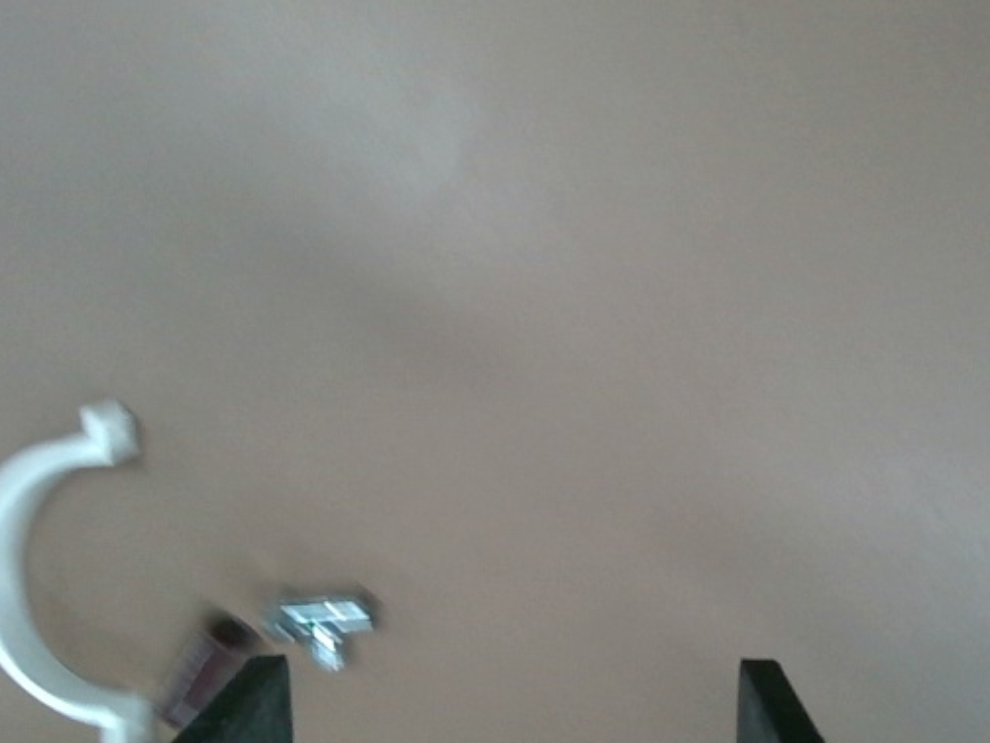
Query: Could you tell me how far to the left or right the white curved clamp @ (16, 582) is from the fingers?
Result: Close to 32 cm to the left.
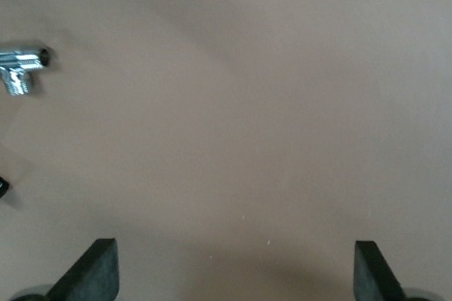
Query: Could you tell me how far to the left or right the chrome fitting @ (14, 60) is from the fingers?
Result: Close to 18 cm to the left.
